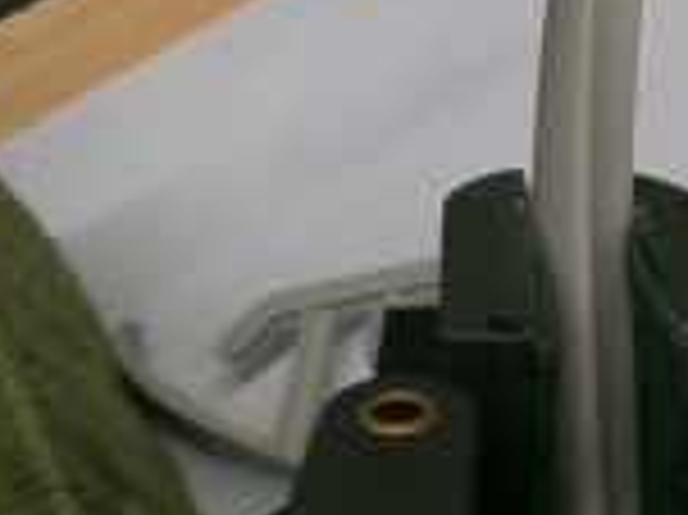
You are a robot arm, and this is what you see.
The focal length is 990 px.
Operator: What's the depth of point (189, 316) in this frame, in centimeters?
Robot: Around 36.0 cm.
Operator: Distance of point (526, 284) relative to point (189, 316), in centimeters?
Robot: Around 28.5 cm.
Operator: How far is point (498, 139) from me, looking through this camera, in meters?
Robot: Around 0.373 m.
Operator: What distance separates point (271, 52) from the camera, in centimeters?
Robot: Around 41.8 cm.
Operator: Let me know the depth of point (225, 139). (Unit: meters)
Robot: Around 0.399 m.
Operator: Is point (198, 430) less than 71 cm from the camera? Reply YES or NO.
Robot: YES.
